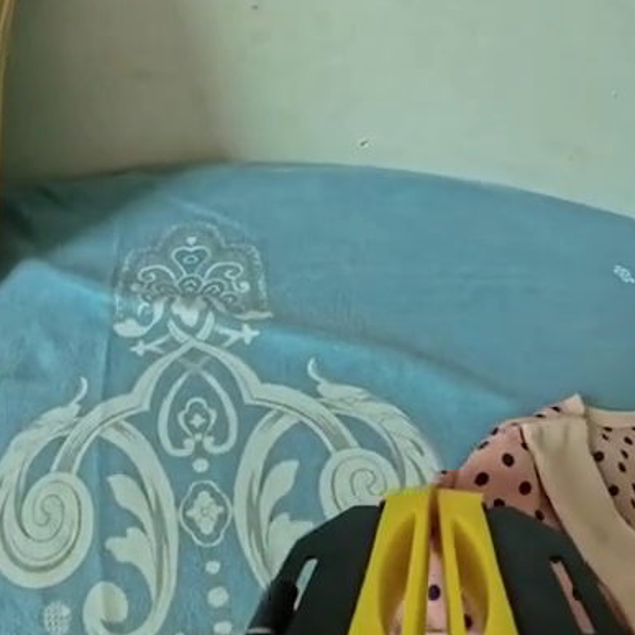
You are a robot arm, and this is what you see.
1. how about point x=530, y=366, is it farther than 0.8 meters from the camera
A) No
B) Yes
A
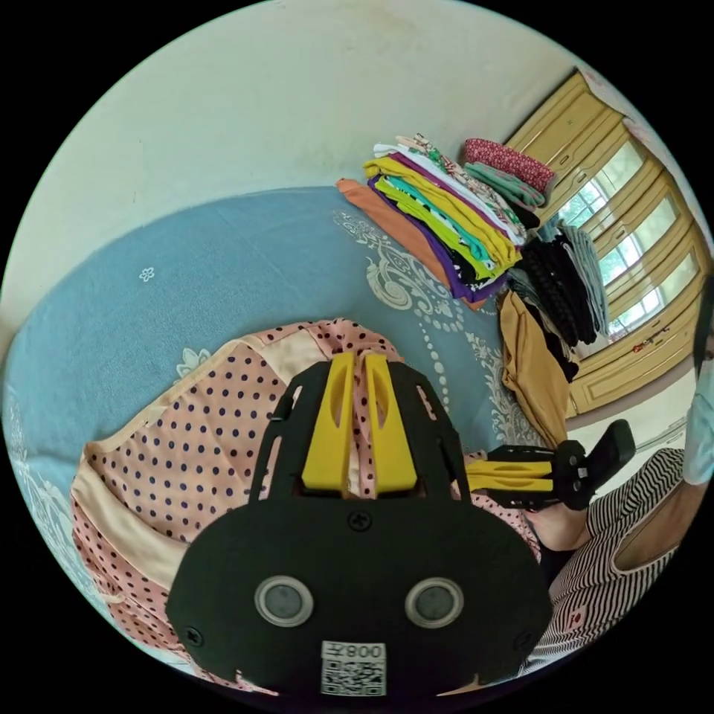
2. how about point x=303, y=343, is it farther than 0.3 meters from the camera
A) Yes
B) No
B
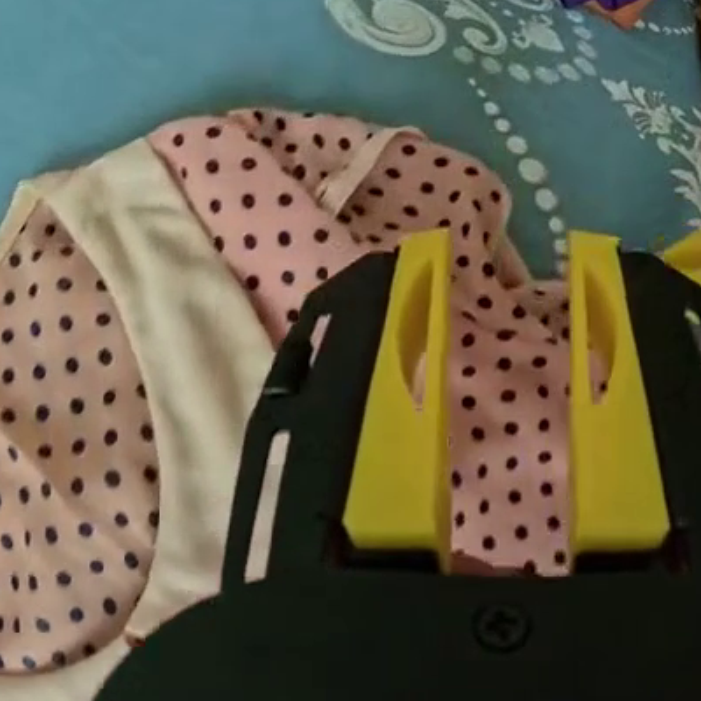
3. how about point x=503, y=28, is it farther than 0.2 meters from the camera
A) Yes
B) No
A
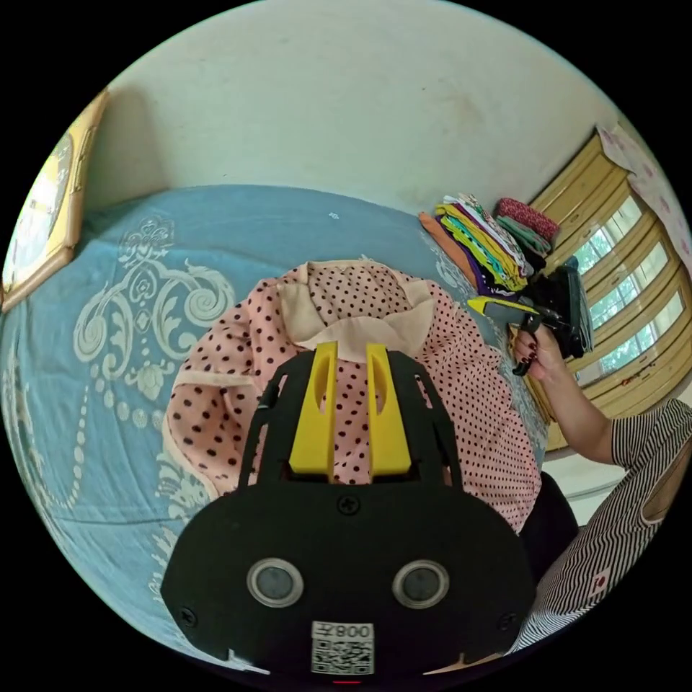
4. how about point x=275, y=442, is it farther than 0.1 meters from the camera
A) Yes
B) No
B
